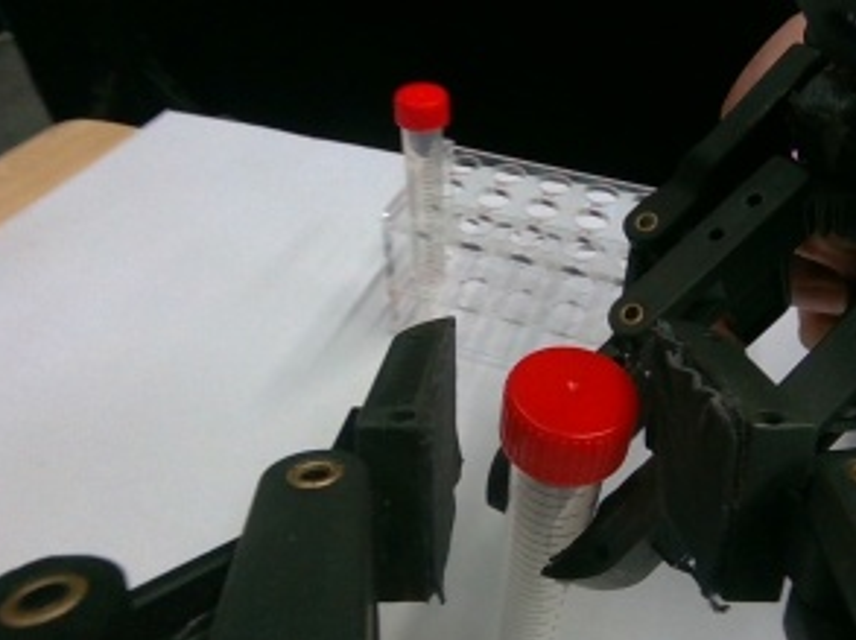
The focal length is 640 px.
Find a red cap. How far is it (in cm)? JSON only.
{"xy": [571, 395], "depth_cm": 9.8}
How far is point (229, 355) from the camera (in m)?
0.318
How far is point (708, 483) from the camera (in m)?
0.077
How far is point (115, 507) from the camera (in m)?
0.256
